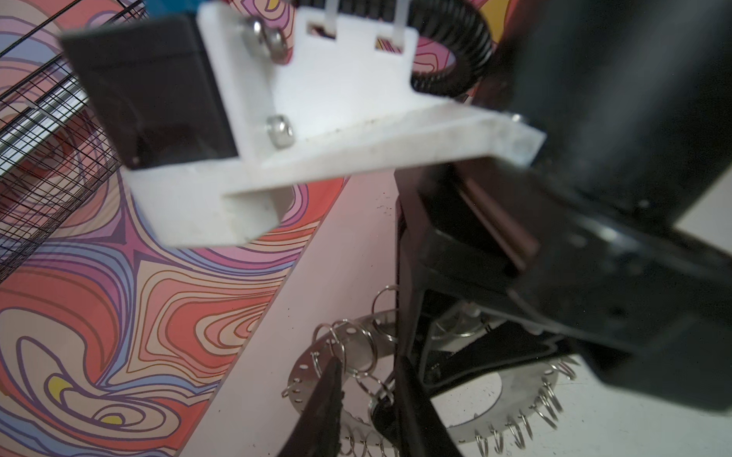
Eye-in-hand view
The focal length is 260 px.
Query: I want the depth gap: how far behind the point at (278, 96) is the point at (649, 447)?
Result: 177 mm
Query: Give the depth of the point at (351, 87) relative to the camera.
Result: 60 mm
Query: Length of the straight line joining the point at (108, 215) and the point at (254, 85)?
Result: 550 mm
Query: The point at (254, 85) is less than 110 mm from camera, true? Reply YES or NO.
Result: YES
